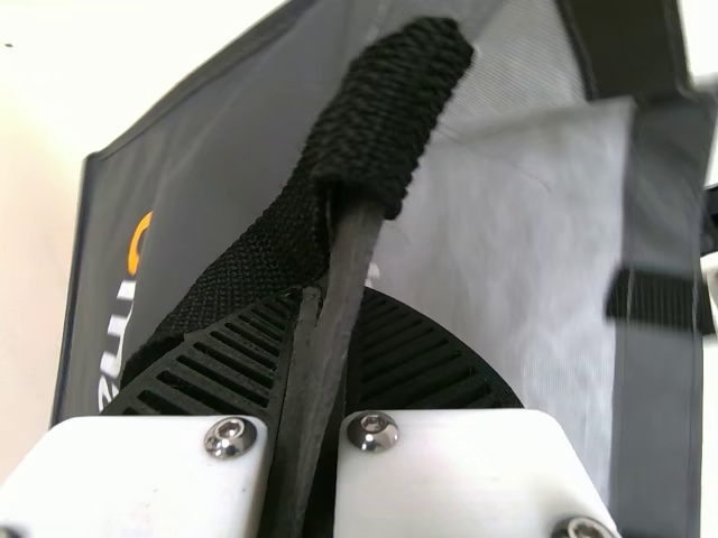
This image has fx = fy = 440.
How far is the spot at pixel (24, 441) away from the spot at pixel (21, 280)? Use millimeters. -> About 150 millimeters apart.
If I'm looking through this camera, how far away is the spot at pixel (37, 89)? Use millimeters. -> It's 494 millimeters away.
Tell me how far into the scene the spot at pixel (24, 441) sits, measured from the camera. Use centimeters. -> That's 39.0 centimeters.
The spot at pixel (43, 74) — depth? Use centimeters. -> 50.3 centimeters, roughly.
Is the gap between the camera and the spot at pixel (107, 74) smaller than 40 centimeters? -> No
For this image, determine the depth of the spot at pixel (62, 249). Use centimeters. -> That's 45.6 centimeters.
